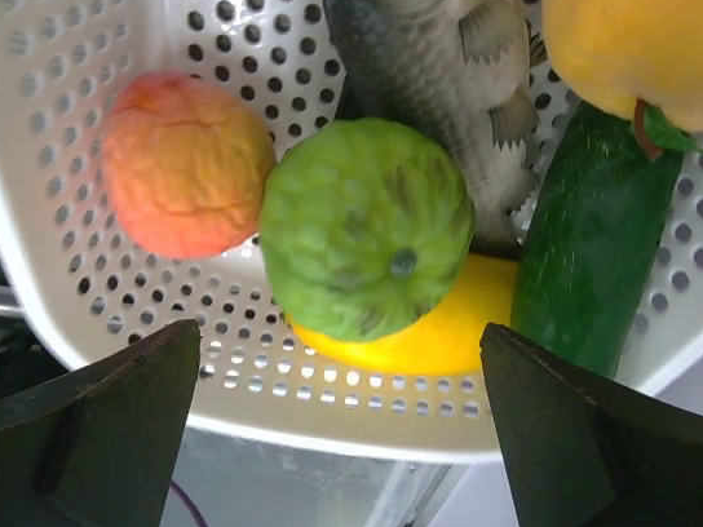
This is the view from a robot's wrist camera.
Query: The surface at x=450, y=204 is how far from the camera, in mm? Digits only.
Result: 156
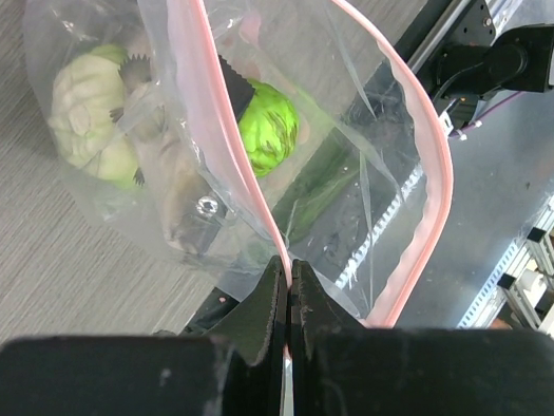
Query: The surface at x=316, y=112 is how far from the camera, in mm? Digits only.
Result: 445
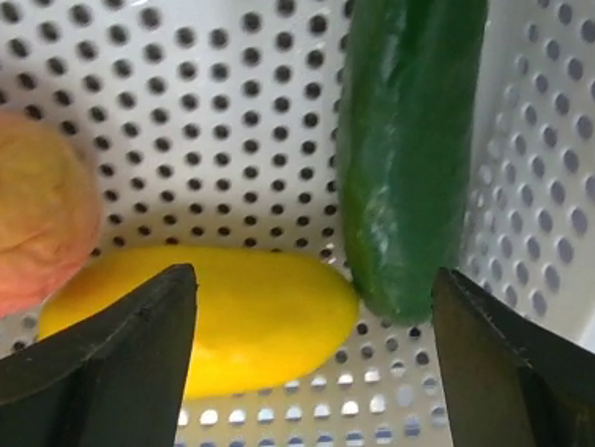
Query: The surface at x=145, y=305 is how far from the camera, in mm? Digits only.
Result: 112
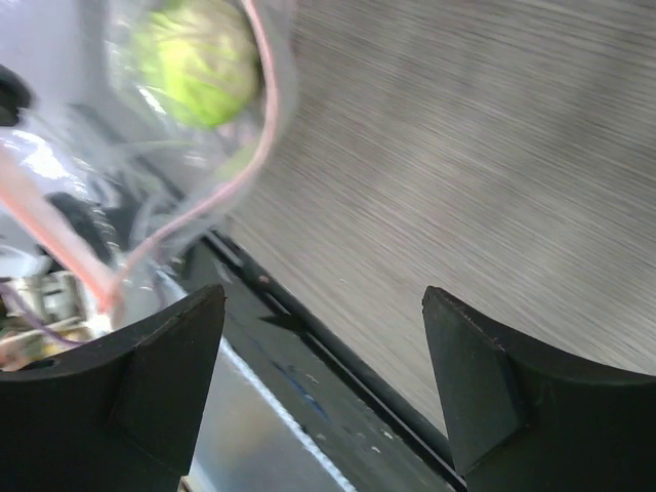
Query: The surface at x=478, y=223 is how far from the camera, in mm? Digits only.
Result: 247
